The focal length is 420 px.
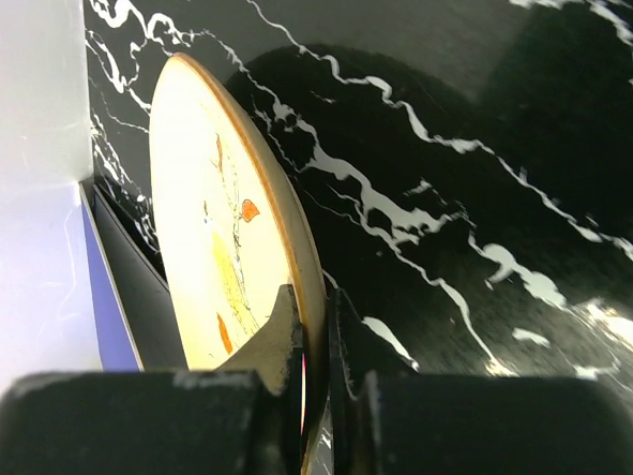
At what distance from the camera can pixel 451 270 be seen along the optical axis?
6.00 inches

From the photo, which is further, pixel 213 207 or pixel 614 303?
pixel 213 207

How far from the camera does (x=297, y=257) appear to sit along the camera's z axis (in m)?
0.111

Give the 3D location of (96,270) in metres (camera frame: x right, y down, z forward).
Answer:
(-0.206, 0.031, 0.394)

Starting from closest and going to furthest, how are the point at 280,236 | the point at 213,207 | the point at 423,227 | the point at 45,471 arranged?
the point at 45,471
the point at 280,236
the point at 423,227
the point at 213,207

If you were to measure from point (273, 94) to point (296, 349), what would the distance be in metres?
0.127

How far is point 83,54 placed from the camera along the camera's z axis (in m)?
0.299

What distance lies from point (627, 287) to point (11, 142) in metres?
0.373

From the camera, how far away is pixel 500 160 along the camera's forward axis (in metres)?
0.127

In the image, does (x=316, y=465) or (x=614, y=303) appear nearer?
(x=614, y=303)

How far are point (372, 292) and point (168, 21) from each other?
17.3 centimetres

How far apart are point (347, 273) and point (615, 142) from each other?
114 millimetres

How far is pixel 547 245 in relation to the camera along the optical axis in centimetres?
12.6

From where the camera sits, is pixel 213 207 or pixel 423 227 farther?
pixel 213 207

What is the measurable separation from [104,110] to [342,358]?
301 millimetres

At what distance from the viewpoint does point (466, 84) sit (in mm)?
126

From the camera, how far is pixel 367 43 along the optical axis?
144mm

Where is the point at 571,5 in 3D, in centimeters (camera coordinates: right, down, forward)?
(6.3, -5.7, 10.2)

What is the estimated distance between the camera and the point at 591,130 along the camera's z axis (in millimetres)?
108

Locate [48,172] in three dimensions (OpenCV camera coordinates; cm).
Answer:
(-21.8, -5.3, 34.3)

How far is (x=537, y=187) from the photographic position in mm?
122

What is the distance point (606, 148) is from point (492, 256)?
4.7cm

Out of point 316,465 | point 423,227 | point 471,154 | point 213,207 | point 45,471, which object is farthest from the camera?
point 316,465
